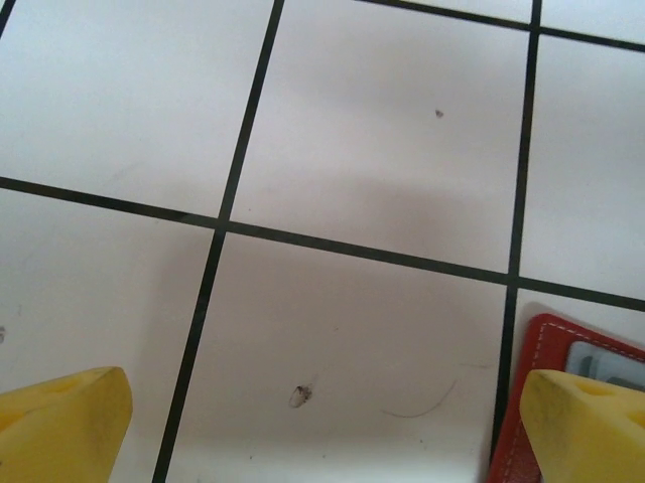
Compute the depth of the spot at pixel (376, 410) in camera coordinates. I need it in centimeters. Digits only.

12.4

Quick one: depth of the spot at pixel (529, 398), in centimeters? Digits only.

9.2

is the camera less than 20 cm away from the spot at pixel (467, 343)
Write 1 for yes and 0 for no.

1

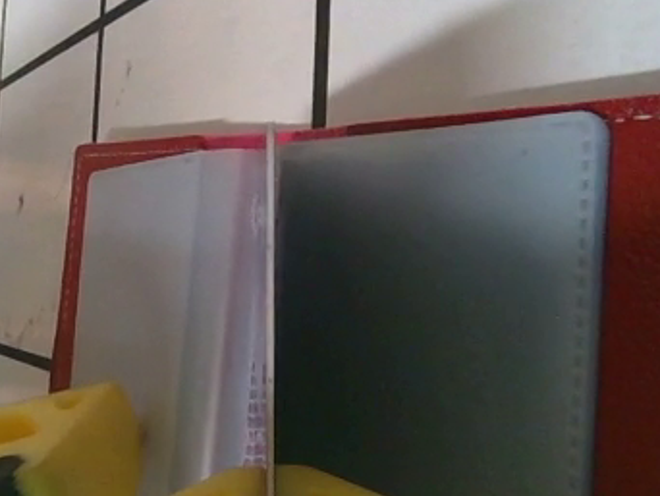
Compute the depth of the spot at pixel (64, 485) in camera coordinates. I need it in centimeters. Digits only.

11.4

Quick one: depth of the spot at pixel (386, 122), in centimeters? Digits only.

11.9

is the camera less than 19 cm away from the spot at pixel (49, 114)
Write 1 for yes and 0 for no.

0

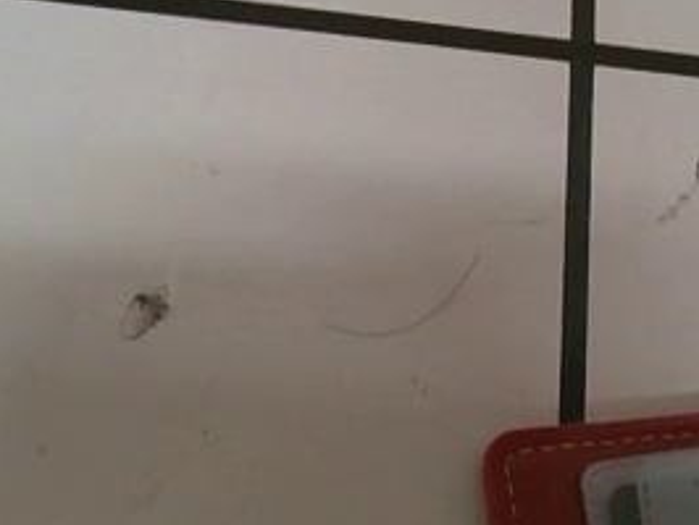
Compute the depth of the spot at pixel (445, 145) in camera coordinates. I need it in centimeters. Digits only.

16.0

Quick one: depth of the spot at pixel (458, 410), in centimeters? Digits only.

14.9

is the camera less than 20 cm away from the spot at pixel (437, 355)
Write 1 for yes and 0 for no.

1

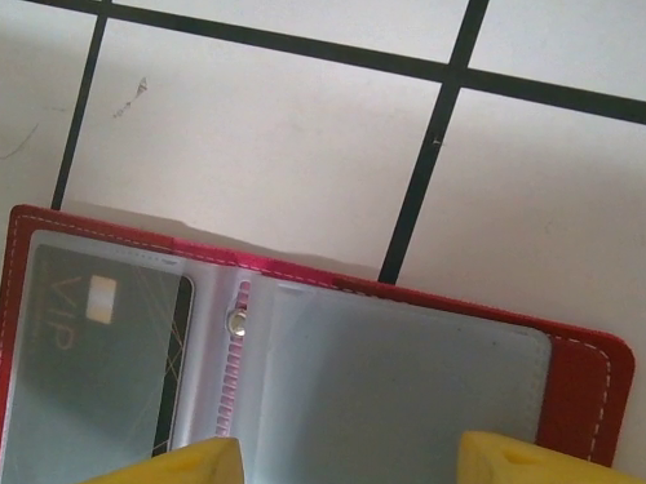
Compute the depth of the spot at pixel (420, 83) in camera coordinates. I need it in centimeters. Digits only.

10.6

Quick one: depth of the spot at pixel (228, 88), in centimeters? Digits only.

12.6

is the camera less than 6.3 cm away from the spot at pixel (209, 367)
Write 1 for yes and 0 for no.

0

